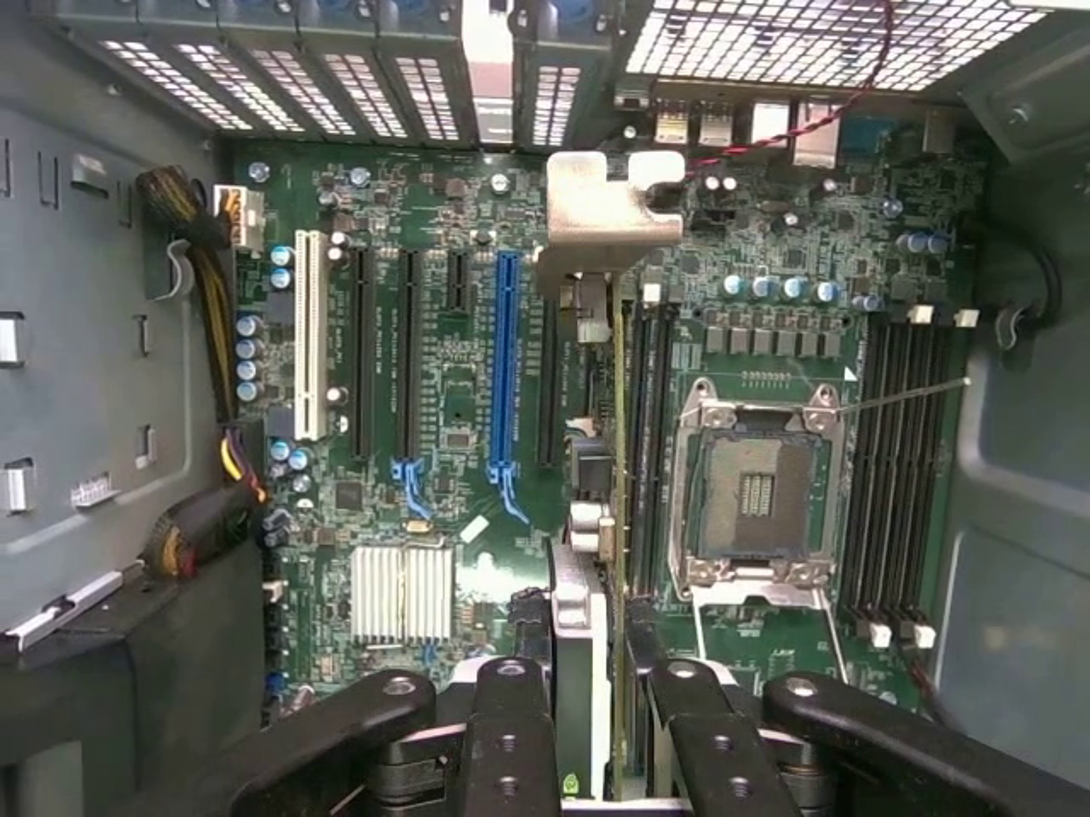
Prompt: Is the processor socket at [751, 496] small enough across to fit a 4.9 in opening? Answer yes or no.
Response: yes

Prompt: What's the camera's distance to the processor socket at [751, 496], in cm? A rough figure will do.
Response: 30

